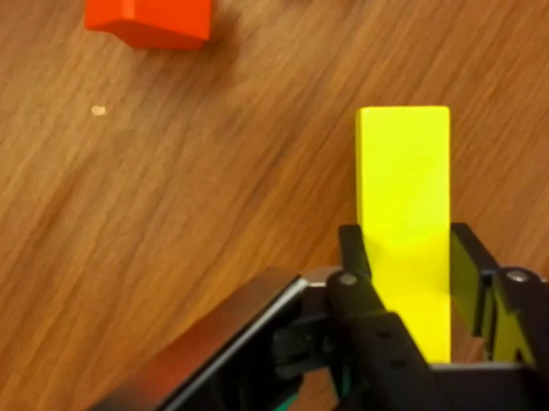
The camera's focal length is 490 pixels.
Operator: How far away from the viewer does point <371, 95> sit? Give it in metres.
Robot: Roughly 0.183 metres from the viewpoint.
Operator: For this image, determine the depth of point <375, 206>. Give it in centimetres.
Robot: The depth is 15.4 centimetres.
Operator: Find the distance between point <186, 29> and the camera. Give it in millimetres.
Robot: About 149 millimetres.
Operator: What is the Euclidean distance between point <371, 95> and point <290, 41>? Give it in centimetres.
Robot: 3.7 centimetres or so.
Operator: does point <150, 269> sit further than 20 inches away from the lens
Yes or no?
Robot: No.
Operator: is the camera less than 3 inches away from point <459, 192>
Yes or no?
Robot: No.
